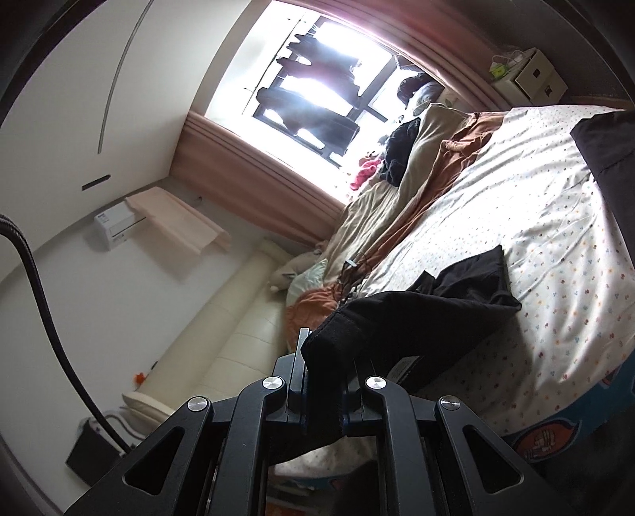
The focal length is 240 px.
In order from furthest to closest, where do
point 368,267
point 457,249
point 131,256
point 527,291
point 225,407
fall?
1. point 131,256
2. point 368,267
3. point 457,249
4. point 527,291
5. point 225,407

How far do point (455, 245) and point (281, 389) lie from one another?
0.656 metres

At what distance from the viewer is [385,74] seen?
1863 mm

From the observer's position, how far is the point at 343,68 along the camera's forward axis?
1.503 metres

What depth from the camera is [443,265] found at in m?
0.598

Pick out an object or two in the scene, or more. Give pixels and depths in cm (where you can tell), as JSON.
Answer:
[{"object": "black garment", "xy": [428, 313]}, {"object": "white dotted sheet", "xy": [535, 206]}, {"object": "cream headboard", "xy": [222, 337], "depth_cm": 139.4}]

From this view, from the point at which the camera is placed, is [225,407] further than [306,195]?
No

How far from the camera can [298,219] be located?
200.7 centimetres

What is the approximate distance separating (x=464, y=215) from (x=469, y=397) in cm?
54.3

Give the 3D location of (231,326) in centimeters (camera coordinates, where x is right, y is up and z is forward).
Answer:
(-57.6, -34.4, 148.4)

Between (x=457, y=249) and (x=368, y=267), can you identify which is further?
(x=368, y=267)

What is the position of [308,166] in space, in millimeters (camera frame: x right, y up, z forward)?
(-110, 977, 2107)

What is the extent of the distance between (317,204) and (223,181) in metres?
0.876

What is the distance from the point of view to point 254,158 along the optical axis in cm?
176.0

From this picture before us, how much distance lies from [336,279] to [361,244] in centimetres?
24.4

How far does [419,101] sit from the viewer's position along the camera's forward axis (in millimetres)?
1356

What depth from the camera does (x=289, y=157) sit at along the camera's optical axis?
6.751 feet

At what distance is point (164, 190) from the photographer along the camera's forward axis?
1797 mm
